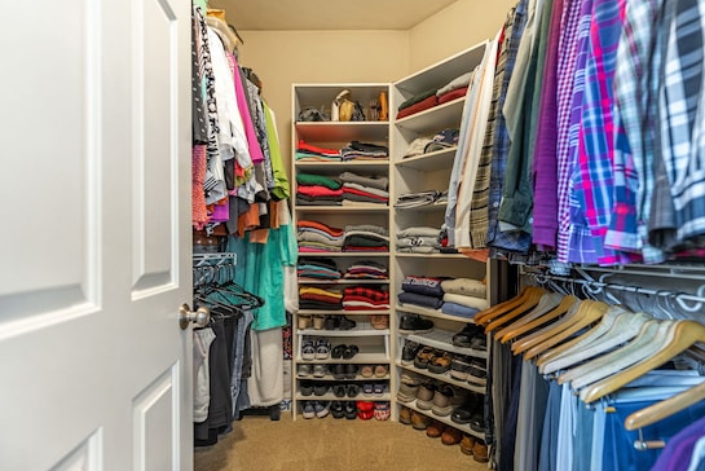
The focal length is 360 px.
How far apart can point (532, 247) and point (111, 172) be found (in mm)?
933

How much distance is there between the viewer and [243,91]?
5.16 feet

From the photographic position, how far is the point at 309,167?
7.55ft

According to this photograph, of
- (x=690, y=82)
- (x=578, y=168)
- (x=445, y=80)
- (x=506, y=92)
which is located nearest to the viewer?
(x=690, y=82)

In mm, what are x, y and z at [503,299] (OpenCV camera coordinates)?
(727, 309, 1696)

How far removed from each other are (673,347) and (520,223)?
0.37m

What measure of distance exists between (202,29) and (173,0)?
0.48 meters

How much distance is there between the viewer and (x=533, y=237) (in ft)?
2.54

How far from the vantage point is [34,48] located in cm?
41

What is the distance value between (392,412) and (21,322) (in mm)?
2046

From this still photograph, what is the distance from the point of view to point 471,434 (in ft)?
5.60

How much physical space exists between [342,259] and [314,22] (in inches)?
60.2

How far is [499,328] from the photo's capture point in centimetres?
129

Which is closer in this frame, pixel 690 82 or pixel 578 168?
pixel 690 82

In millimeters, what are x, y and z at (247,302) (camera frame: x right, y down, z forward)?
(-479, 309, 1658)

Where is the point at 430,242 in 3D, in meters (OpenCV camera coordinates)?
(0.43, 0.04, 1.98)

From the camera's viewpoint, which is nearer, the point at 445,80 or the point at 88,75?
the point at 88,75

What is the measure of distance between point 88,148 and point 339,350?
188cm

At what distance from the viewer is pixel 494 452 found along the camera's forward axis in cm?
155

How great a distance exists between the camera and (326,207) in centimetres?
214

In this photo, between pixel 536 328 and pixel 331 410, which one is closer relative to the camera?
pixel 536 328

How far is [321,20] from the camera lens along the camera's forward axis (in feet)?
7.68

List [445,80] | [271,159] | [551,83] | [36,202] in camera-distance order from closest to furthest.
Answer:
[36,202]
[551,83]
[271,159]
[445,80]
